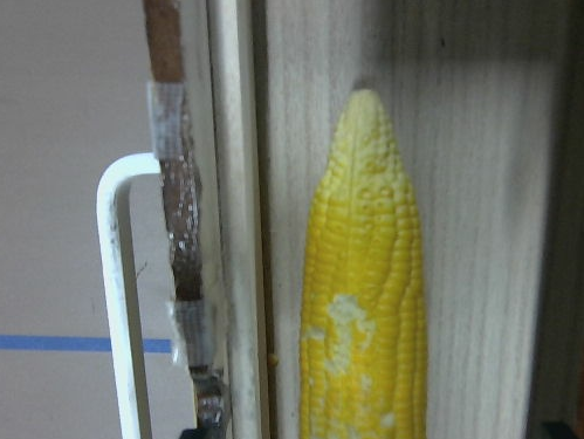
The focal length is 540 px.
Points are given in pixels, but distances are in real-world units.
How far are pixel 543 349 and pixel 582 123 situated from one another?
9.7 cm

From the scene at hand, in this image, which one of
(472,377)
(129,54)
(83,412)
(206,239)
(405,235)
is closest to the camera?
(206,239)

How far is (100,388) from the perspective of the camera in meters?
0.369

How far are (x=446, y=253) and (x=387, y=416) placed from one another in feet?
0.241

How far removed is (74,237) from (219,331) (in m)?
0.214

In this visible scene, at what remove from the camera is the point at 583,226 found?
21.8 cm

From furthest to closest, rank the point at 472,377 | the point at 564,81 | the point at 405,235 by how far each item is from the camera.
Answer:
the point at 472,377, the point at 564,81, the point at 405,235

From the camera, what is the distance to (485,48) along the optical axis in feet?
0.681

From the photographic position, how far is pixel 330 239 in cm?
18.5

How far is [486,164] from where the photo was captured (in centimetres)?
21.6

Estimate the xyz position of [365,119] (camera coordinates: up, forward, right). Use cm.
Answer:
(3.5, 18.9, 2.6)

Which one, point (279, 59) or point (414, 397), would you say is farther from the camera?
point (279, 59)

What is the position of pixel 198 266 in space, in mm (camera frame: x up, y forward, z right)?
(-14, 158, -27)

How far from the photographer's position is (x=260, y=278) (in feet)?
0.686

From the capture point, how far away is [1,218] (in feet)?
1.148

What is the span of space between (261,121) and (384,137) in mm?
54

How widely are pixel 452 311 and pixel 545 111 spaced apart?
90mm

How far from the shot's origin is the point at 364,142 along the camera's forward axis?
0.610 ft

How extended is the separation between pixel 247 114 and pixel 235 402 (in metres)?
0.103

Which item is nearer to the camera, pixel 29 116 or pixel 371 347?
pixel 371 347

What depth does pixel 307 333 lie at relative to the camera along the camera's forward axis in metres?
0.193

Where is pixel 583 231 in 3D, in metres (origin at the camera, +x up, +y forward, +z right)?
(-0.005, 0.218, 0.121)

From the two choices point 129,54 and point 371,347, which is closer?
point 371,347
